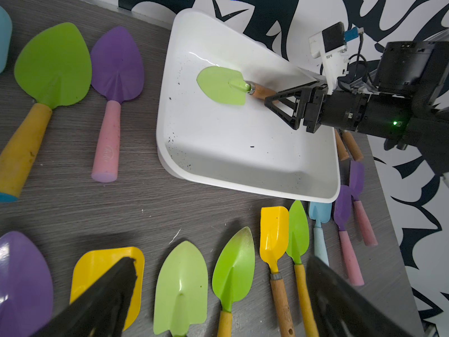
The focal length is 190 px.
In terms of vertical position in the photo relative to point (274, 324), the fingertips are further up.
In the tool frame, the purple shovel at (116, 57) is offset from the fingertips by 145 millimeters left, 91 millimeters up and 244 millimeters forward.
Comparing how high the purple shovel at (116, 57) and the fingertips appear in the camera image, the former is higher.
